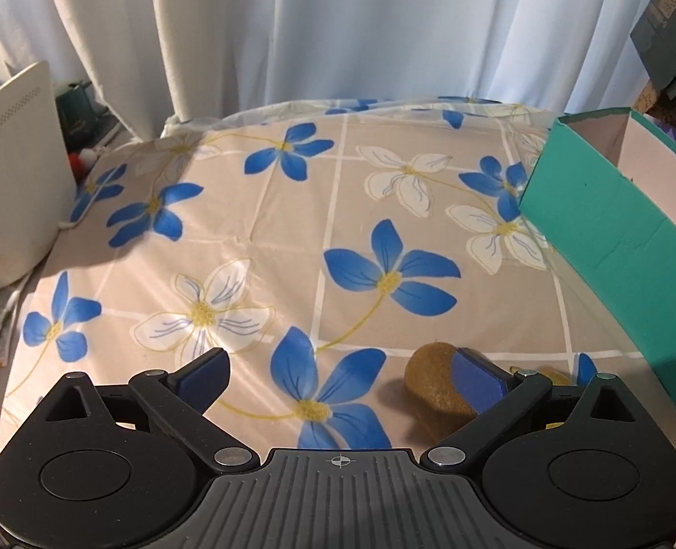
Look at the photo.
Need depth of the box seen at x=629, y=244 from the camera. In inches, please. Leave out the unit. 8.7
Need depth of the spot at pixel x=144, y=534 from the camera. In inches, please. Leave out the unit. 1.5
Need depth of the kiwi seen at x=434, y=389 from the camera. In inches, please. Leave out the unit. 7.7
